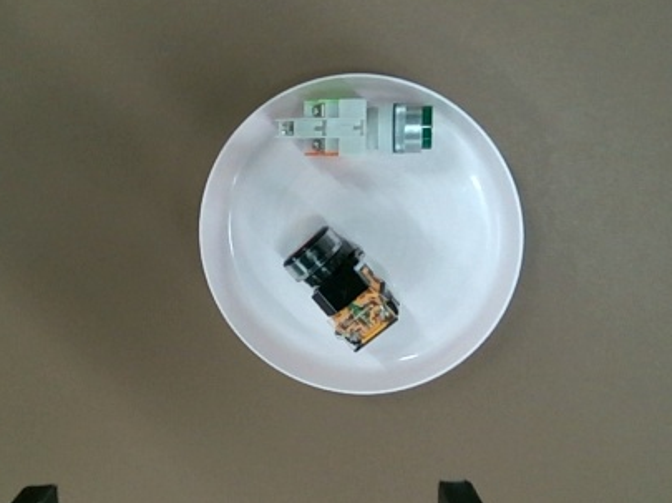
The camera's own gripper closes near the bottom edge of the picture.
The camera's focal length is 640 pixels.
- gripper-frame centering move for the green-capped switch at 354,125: Right by 0.045 m, up by 0.109 m
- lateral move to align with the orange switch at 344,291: Right by 0.043 m
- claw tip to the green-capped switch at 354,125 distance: 0.219 m
